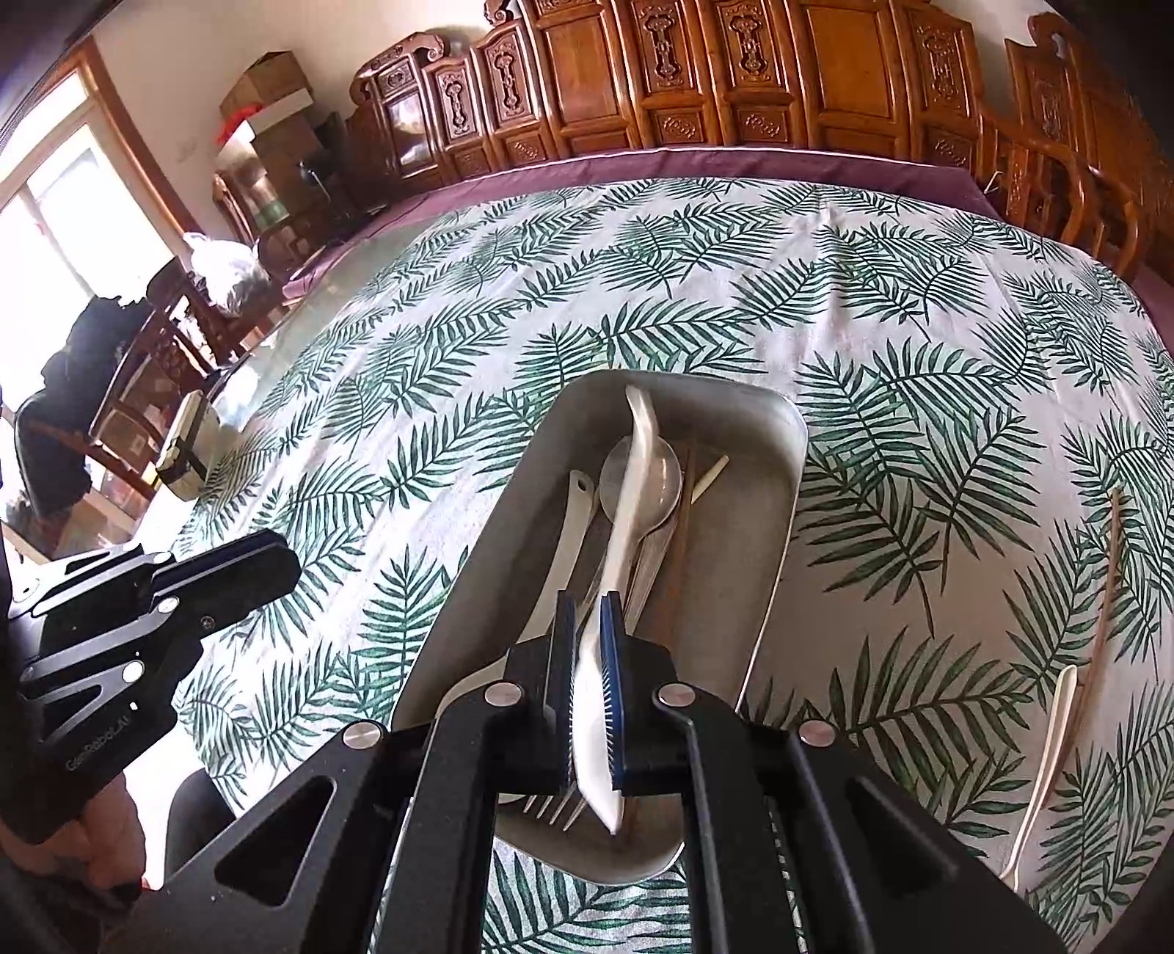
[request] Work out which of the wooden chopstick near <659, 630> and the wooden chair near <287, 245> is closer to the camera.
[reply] wooden chopstick
